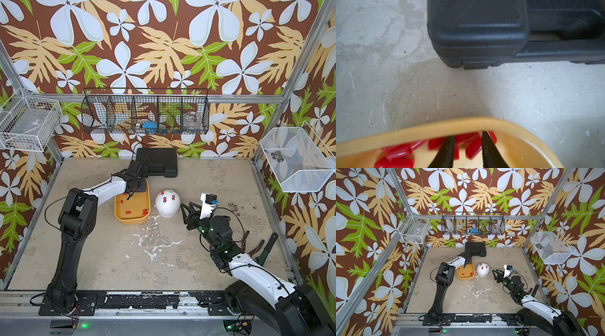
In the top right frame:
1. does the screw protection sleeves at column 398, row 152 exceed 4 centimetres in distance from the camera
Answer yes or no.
yes
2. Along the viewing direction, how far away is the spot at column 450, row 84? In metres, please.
0.113 metres
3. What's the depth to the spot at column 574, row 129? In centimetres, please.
12.1 centimetres
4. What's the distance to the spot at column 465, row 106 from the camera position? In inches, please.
4.3 inches
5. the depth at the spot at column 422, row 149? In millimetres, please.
101 millimetres
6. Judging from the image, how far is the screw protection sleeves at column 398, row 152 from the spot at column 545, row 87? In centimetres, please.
18.2 centimetres
